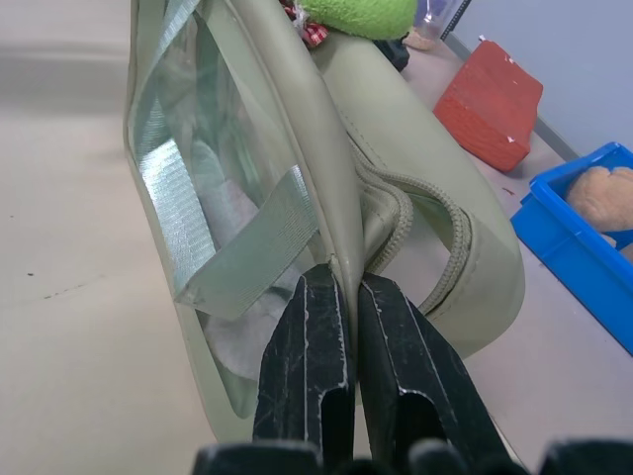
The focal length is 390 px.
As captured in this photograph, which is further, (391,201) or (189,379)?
(189,379)

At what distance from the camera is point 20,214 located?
225 millimetres

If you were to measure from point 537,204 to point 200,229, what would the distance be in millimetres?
335

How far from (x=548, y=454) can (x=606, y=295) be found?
0.391m

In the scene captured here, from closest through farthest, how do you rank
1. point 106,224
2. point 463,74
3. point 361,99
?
1. point 361,99
2. point 106,224
3. point 463,74

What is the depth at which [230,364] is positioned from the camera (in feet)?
0.618

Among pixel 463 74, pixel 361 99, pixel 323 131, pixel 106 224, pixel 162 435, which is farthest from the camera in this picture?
pixel 463 74

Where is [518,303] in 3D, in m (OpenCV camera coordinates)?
(0.057, 0.018, 0.109)

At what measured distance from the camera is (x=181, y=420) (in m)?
0.193

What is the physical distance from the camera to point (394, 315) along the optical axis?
0.239ft

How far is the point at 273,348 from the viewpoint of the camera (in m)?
0.069

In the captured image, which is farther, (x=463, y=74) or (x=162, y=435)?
(x=463, y=74)

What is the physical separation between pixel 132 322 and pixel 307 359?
0.181 meters

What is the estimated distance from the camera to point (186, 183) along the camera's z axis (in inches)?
7.50

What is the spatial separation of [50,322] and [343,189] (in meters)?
0.184

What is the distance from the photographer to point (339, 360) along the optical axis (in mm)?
63

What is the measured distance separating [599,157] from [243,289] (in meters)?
0.504

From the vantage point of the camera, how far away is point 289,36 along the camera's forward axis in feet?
0.349

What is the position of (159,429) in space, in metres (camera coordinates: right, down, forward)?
(-0.074, 0.092, 0.187)

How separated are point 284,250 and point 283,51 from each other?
0.053 meters

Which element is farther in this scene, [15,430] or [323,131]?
[15,430]

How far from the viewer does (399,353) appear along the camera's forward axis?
6.5cm

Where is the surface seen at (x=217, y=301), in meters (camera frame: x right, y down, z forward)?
(-0.034, 0.022, 0.140)
